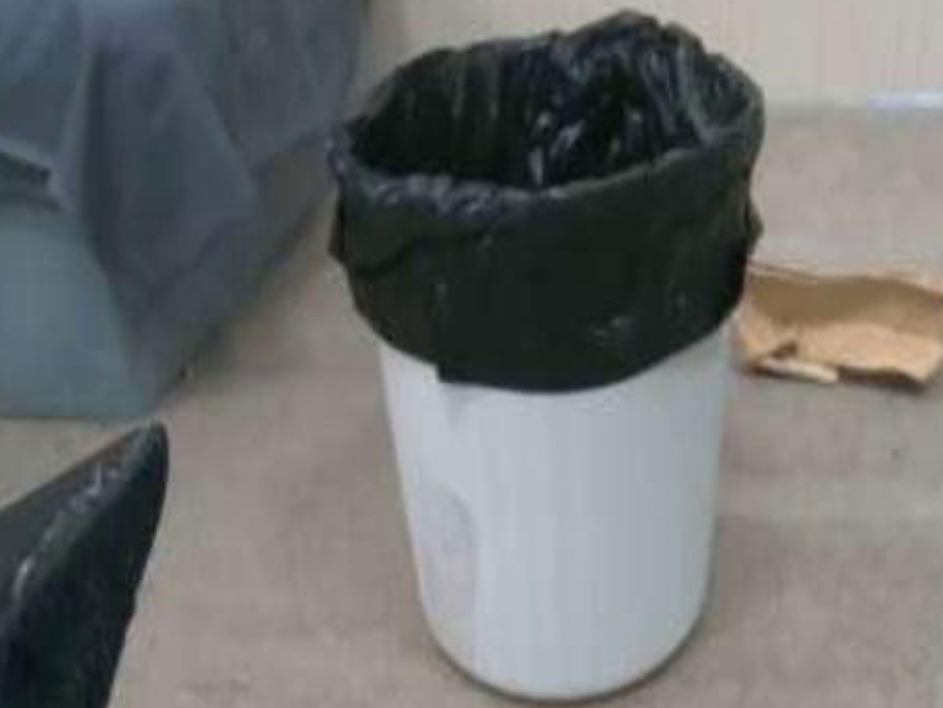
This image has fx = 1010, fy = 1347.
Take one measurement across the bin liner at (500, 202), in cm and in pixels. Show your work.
Actual size ≈ 21.8 cm
Edge pixels: (338, 202), (750, 202)
Apparent size = 750 − 338 = 412 px
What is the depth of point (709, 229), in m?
0.513
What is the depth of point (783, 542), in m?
0.719
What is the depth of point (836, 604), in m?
0.665
